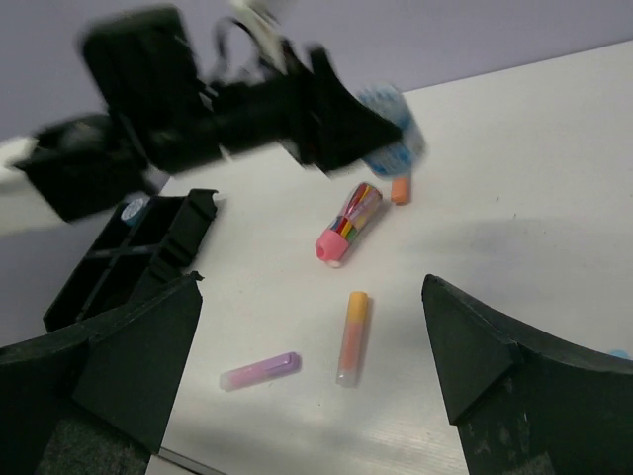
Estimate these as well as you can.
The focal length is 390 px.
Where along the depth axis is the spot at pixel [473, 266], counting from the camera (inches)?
18.5 inches

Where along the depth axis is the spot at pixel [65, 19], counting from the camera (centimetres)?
85.3 centimetres

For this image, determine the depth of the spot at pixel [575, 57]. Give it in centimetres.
60.5 centimetres

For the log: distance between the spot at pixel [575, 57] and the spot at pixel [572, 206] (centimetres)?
30.3 centimetres

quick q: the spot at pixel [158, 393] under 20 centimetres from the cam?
yes

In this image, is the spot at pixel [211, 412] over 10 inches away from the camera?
yes

